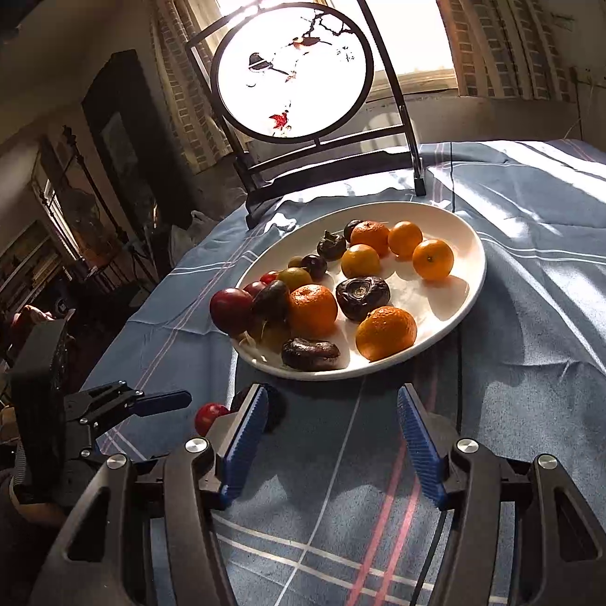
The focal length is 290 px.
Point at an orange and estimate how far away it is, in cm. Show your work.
Position in the image: (387, 331)
Edge pixels: (355, 344), (413, 319)
Size in the image = sqrt((413 - 355)**2 + (344 - 319)**2) = 63 px
True size ~ 4.2 cm
Depth = focal length * true size / size in the image = 290 * 4.2 / 63 = 19.3 cm
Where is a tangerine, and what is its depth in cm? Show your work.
Position in the image: (312, 301)
Edge pixels: (289, 310), (337, 312)
Size in the image = sqrt((337 - 289)**2 + (312 - 310)**2) = 48 px
True size ~ 4.0 cm
Depth = focal length * true size / size in the image = 290 * 4.0 / 48 = 24.2 cm
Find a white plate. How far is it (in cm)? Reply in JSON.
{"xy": [437, 308], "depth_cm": 22.6}
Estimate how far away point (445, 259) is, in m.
0.229
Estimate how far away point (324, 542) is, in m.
0.130
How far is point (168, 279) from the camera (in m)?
0.486
